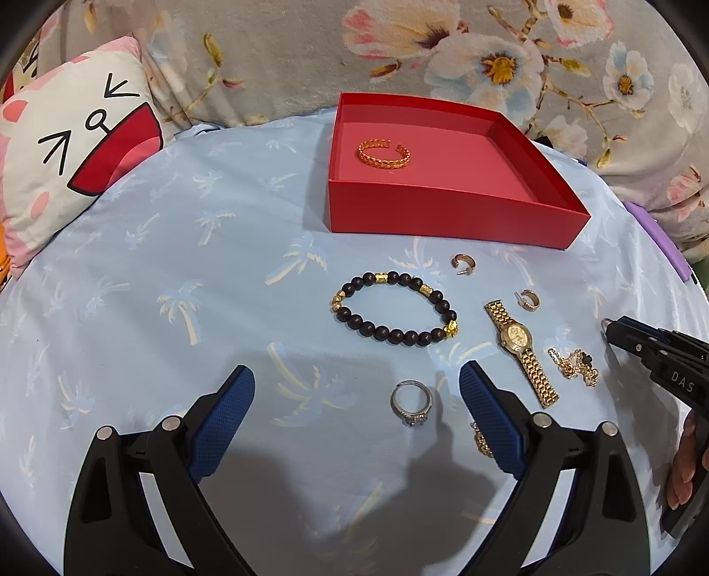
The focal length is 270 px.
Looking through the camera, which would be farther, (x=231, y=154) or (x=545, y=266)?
(x=231, y=154)

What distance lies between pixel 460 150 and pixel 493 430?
1.117ft

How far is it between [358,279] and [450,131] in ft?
1.041

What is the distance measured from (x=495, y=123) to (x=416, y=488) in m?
0.450

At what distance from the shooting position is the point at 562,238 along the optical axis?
0.202 meters

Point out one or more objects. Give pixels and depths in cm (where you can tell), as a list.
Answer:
- silver ring (411,404)
- red box (443,208): 18.6 cm
- gold bangle (383,153)
- cat-face pillow (67,146)
- floral blanket (443,53)
- dark bead bracelet (395,308)

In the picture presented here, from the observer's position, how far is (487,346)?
0.146 metres

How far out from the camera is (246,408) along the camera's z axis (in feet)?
0.327

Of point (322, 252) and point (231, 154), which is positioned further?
point (231, 154)

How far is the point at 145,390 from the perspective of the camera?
111 millimetres

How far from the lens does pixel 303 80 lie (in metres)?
0.353

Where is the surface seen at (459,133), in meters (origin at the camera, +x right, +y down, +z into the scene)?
(0.157, -0.233, 0.341)

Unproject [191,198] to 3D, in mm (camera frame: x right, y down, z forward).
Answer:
(-173, -94, 240)

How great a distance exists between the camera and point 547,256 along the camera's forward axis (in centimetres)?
20.9

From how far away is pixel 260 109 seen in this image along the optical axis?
38.8 centimetres

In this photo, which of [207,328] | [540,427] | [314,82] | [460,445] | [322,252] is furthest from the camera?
[314,82]

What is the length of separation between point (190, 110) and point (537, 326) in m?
0.603

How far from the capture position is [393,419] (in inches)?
4.63
